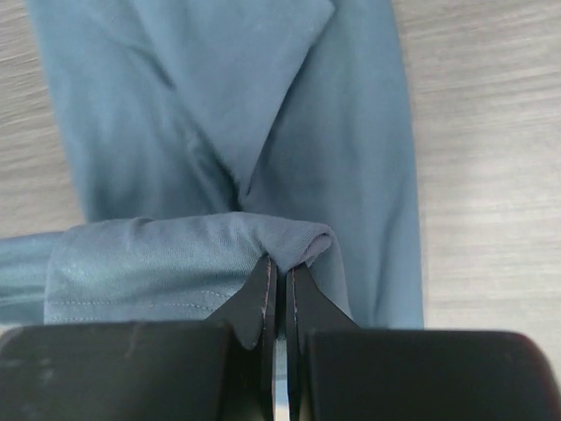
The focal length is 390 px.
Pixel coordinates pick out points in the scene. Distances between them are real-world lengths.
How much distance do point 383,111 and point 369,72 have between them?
2.1 centimetres

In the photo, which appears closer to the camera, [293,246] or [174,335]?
[174,335]

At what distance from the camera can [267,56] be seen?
0.208m

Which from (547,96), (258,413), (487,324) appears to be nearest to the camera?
(258,413)

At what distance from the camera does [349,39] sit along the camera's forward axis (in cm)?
19.9

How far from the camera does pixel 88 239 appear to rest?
0.532ft

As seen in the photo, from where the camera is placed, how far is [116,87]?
24.1 cm

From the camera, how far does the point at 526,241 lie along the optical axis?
0.203 m

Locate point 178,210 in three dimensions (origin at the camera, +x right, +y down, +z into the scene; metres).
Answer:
(-0.063, 0.000, 0.242)

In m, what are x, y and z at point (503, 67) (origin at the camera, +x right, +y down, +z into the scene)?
(0.111, -0.071, 0.190)

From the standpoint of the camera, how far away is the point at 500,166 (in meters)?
0.199

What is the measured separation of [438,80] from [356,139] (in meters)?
0.052

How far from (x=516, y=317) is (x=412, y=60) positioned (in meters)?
0.154

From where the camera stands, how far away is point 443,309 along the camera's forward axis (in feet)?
0.731

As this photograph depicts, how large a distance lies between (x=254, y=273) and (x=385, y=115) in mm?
120

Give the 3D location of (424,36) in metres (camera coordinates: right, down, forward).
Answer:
(0.074, -0.089, 0.197)

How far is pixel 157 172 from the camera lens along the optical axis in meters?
0.242

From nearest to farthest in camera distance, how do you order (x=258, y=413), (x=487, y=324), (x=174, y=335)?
(x=174, y=335) → (x=258, y=413) → (x=487, y=324)

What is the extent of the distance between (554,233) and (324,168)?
0.415 ft

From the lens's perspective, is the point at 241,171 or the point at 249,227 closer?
the point at 249,227

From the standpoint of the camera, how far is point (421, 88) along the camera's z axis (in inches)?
7.96

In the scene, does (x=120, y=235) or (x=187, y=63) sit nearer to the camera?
(x=120, y=235)

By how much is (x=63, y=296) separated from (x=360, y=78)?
0.172 meters
